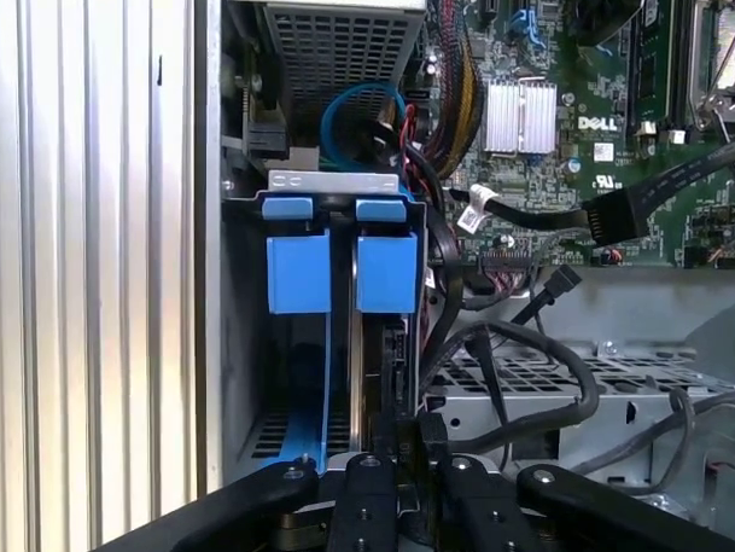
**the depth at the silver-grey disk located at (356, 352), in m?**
0.172 m

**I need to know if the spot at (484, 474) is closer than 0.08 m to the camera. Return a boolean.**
False

